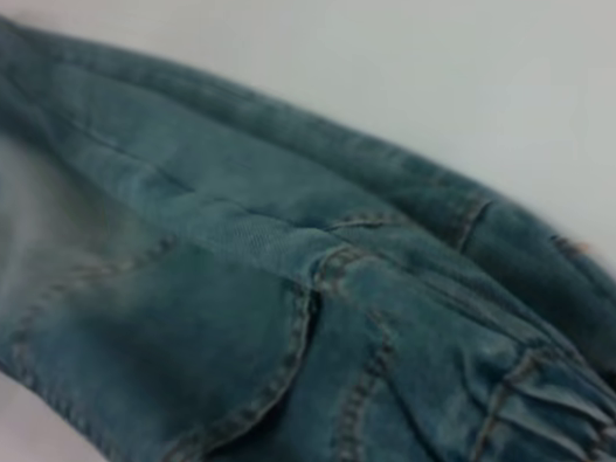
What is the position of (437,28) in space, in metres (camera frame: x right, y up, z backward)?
(0.063, 0.098, -0.339)

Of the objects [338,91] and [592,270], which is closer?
[592,270]

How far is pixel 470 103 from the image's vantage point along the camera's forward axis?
314 mm

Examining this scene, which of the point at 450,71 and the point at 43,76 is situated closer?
the point at 450,71

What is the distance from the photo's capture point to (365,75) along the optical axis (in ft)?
1.130

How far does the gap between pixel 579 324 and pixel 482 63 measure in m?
0.129

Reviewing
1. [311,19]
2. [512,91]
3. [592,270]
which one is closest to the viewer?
[592,270]

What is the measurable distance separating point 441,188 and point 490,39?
79 millimetres

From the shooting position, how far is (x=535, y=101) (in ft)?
0.988

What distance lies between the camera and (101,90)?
1.340 feet

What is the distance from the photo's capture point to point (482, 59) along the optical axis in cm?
32.1

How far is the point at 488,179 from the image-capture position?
295 millimetres

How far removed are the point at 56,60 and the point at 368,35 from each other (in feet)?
0.667

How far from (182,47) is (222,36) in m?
0.026

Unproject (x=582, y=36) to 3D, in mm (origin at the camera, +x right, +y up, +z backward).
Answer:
(120, 85, -305)

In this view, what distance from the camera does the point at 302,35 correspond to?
1.224 ft

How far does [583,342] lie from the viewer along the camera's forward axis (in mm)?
253

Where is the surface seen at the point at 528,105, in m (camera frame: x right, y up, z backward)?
(0.095, 0.054, -0.301)

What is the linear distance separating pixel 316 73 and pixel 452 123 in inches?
3.23

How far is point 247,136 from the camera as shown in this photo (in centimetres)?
35.6

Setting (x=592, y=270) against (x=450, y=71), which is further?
(x=450, y=71)

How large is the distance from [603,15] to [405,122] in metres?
0.097

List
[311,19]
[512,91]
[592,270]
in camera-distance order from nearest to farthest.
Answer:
[592,270] → [512,91] → [311,19]
